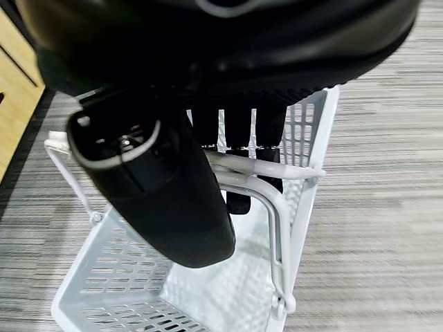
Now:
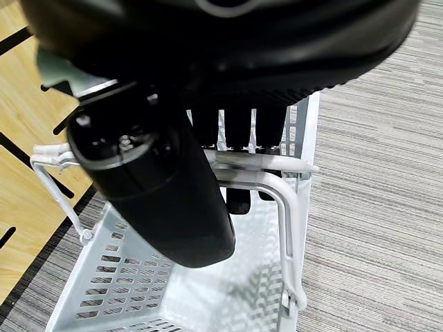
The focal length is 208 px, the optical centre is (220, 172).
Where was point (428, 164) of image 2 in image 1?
hidden
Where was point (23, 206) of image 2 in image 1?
out of view
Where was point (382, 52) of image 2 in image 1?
on the gripper
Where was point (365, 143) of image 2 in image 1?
hidden
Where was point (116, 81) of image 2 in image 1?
on the gripper
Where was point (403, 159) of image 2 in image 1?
hidden
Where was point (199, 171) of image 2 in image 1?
on the gripper
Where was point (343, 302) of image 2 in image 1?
hidden
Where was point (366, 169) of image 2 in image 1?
hidden
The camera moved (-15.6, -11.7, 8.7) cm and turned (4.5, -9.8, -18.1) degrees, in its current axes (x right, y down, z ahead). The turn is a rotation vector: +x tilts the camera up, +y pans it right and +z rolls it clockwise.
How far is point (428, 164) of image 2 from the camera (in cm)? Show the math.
Same point in image 1: hidden, so can't triangulate
Depth ≈ 72.7 cm
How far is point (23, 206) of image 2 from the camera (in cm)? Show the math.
Same point in image 1: out of view, so can't triangulate
Depth ≈ 44.1 cm
